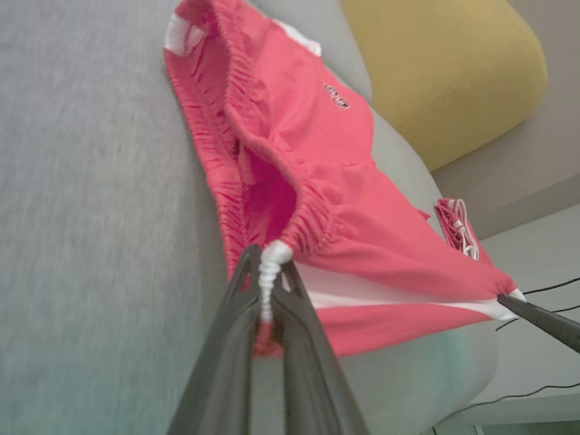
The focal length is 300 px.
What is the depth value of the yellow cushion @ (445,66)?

722 mm

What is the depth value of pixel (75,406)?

84 mm

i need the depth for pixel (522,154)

834 mm

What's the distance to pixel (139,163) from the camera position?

131 mm

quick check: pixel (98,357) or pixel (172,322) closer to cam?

pixel (98,357)

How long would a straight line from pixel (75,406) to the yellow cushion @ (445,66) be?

872 mm

